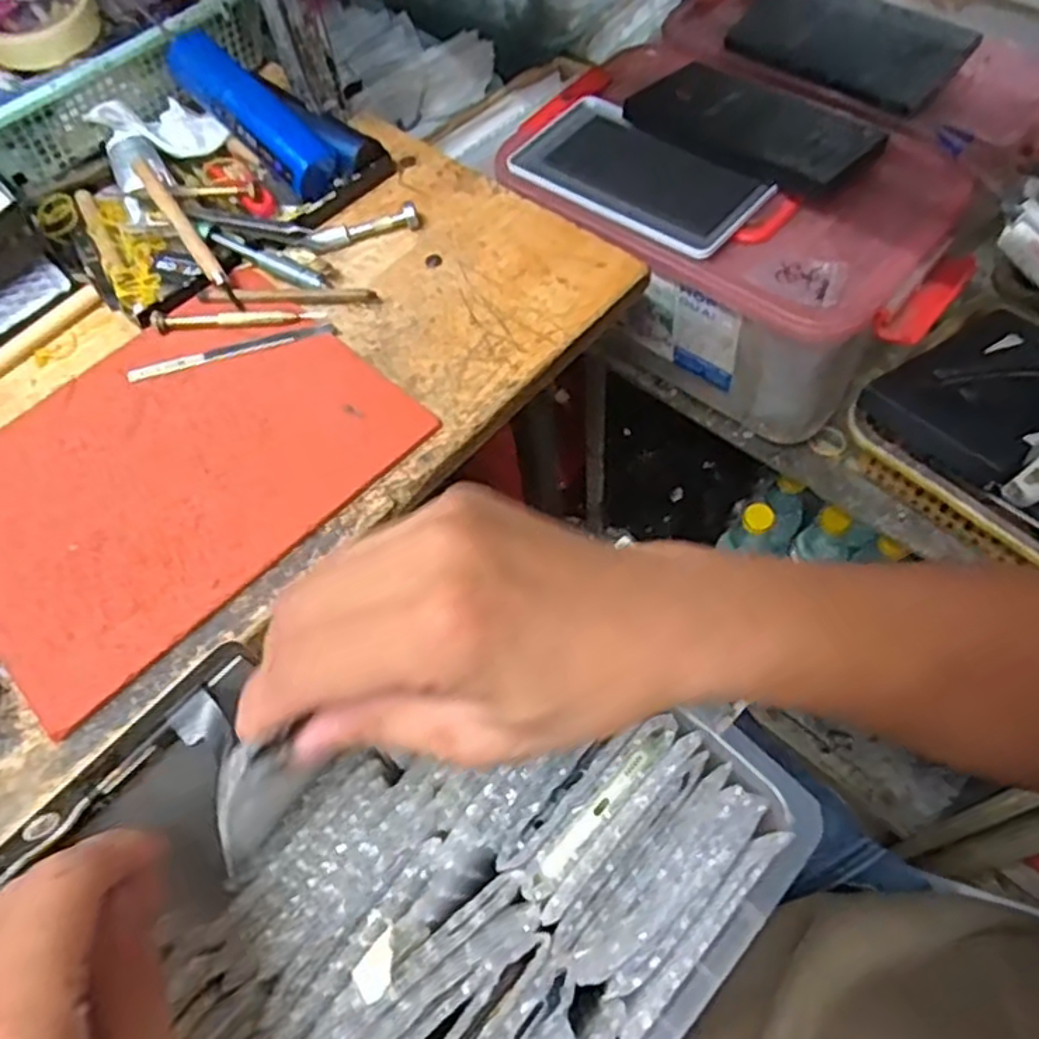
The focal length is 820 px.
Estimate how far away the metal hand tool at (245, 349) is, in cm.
50.9
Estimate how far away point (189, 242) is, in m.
0.523
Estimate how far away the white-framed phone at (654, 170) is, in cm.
60.0
